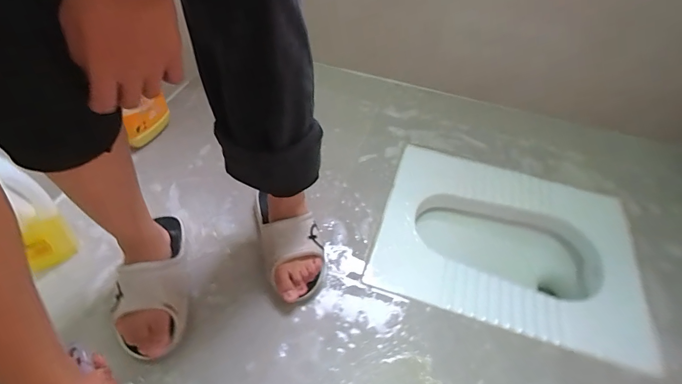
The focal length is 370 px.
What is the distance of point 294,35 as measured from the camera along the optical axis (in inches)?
17.53

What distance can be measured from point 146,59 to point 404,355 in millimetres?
593

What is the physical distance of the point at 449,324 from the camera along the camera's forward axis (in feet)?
2.266

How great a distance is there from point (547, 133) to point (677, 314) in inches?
22.20

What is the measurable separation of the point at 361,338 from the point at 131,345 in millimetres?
391

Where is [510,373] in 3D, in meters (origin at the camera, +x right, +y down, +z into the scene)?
(0.299, 0.321, 0.639)

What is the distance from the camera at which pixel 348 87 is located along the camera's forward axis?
49.39 inches

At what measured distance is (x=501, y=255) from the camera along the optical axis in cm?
97.9

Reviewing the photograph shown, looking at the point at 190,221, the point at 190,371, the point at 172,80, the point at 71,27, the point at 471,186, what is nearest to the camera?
the point at 71,27

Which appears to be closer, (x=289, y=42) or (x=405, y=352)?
(x=289, y=42)

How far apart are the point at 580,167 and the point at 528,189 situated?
20.7cm

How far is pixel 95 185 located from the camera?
19.14 inches

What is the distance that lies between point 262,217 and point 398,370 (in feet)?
1.329

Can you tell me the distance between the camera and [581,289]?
88.9 centimetres

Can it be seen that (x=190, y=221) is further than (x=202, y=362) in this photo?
Yes

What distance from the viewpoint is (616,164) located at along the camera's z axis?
1.008 m

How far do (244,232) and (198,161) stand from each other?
10.46 inches

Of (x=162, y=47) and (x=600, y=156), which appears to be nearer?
(x=162, y=47)

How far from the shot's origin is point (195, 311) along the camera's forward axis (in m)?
0.667

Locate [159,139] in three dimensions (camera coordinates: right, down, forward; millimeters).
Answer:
(-480, -136, 960)

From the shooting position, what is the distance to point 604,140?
1042 millimetres

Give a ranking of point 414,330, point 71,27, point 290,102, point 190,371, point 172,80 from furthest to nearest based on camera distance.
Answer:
point 414,330 → point 190,371 → point 290,102 → point 172,80 → point 71,27

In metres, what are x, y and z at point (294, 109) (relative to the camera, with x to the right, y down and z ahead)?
(-0.066, -0.115, 0.518)
